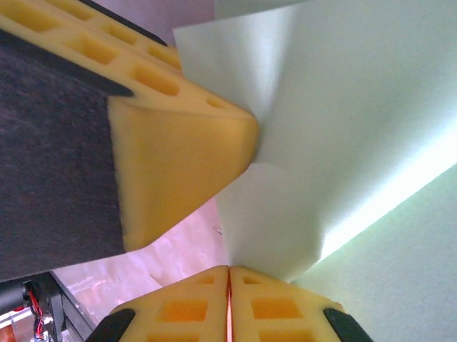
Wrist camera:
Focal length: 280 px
1. From the wrist cam's point of view, where is the paper at (359, 132) relative to the gripper's aim, horizontally and vertically?
1.1 in right and 2.1 in up
2. Guess how far the paper at (359, 132) is from the lens.
2.3 in
